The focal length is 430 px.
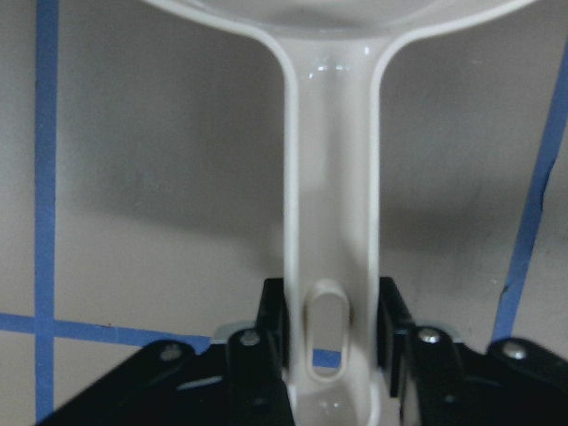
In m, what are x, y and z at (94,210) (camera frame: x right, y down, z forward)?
(-0.094, -0.001, 0.216)

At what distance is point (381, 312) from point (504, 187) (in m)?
0.119

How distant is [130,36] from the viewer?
7.98 inches

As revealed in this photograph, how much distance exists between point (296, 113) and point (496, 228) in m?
0.127

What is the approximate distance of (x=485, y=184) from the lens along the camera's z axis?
0.213m

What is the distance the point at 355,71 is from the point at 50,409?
0.761 feet

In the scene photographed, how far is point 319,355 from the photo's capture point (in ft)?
0.750

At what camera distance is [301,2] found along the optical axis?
175 millimetres

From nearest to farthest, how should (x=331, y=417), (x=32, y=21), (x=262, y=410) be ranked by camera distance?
(x=262, y=410) → (x=331, y=417) → (x=32, y=21)

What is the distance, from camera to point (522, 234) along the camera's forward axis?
0.714 ft

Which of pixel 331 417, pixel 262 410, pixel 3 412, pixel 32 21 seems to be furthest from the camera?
pixel 3 412

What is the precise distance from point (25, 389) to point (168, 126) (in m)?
0.160

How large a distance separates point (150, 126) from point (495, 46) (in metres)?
0.168

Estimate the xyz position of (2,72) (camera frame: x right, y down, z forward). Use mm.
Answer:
(-133, -66, 206)

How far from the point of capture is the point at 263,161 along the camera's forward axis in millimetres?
212

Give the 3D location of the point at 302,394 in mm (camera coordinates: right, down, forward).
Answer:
(7, 63, 151)

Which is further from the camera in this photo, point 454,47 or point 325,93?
point 454,47

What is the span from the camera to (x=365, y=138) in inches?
6.16

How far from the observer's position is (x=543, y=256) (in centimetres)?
22.0

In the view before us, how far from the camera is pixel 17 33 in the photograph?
20.3 cm

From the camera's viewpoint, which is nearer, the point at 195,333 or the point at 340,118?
the point at 340,118

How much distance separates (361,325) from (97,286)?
14.2cm

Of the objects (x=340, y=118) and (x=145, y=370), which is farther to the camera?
(x=340, y=118)
